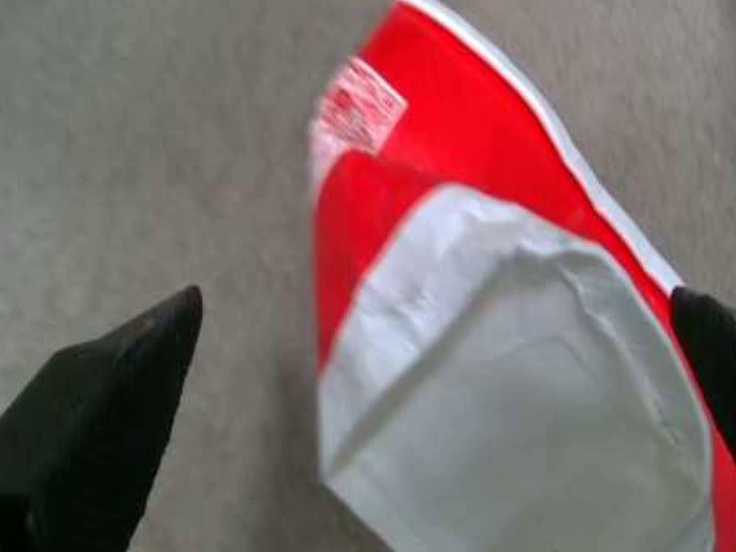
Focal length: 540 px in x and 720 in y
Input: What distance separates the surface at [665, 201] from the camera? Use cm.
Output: 18.4 cm
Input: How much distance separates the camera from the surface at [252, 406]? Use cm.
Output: 16.9 cm
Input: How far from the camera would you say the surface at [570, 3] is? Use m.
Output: 0.191 m
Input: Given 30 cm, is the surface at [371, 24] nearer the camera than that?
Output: yes
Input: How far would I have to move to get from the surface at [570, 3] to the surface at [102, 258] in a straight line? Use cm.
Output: 17.3 cm
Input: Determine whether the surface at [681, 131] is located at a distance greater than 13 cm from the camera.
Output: yes
